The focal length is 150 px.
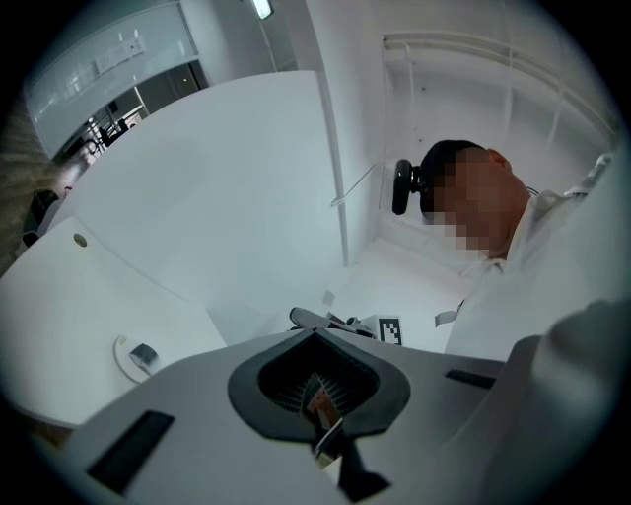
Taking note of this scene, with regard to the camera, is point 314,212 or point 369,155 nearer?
point 314,212

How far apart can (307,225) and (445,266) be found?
2645mm

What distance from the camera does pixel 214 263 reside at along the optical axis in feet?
2.40

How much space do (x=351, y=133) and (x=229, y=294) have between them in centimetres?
159.5

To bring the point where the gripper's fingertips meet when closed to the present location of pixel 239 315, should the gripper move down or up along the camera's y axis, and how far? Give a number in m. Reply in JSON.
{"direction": "down", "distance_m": 0.421}

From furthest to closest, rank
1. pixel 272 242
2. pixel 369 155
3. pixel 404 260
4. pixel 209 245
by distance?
pixel 404 260
pixel 369 155
pixel 272 242
pixel 209 245

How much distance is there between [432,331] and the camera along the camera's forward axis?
5.662ft

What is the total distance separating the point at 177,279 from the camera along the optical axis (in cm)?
58.3

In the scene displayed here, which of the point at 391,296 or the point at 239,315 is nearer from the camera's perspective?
the point at 239,315

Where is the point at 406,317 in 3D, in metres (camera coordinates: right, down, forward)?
(1.357, 0.960, 1.937)

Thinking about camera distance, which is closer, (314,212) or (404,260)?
(314,212)

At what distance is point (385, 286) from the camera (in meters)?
2.25

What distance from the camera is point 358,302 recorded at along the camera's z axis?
2.20 m

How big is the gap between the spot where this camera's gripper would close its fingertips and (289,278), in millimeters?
1273

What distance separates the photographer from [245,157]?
62.6cm

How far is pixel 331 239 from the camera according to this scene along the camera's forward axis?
167.3 centimetres

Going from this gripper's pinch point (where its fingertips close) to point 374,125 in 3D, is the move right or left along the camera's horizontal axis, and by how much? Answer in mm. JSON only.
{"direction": "right", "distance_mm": 633}

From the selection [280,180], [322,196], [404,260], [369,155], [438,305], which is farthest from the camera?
[404,260]

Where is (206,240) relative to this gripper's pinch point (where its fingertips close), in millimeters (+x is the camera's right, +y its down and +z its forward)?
(-557, -119, 538)

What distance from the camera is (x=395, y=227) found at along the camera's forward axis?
2.44m

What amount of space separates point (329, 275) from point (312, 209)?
1120 millimetres

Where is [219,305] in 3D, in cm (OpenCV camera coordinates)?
(-63.3, 34.1, 84.6)

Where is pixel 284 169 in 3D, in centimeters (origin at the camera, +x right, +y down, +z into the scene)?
(-19.5, -51.7, 83.3)

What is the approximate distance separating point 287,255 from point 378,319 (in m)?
1.04

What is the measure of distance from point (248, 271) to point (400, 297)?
220.2cm

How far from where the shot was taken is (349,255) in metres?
2.16

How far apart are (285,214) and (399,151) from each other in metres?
1.85
